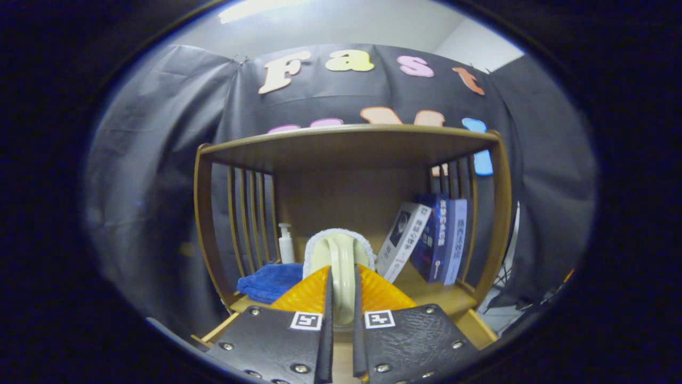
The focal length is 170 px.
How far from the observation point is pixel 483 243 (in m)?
0.598

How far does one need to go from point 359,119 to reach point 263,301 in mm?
709

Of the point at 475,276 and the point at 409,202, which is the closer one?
the point at 409,202

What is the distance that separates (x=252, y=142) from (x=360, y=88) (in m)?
0.611

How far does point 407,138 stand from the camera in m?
0.253

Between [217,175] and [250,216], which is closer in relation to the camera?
[250,216]

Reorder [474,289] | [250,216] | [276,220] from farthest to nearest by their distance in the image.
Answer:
[276,220] → [250,216] → [474,289]

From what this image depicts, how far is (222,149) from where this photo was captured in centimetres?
23.2

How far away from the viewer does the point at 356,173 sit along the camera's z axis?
57.0 centimetres

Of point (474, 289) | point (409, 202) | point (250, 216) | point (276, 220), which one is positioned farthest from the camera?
point (276, 220)

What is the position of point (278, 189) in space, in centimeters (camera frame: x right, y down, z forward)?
(-22.8, -3.8, 58.0)

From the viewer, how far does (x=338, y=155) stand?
366 millimetres

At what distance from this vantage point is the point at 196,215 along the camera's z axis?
0.228 metres

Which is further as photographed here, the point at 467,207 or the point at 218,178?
the point at 218,178

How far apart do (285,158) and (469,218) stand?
439 millimetres

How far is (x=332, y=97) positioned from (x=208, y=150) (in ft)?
1.826

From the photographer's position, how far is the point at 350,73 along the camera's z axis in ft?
1.986

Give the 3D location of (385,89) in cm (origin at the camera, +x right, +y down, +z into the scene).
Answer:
(17.7, -53.8, 59.5)

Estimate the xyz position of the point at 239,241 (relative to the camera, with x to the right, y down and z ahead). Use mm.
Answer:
(-246, 115, 346)

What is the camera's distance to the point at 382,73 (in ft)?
1.977

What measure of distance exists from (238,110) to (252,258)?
736 millimetres

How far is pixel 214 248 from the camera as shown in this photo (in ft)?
0.848

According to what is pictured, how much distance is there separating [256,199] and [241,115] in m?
0.522
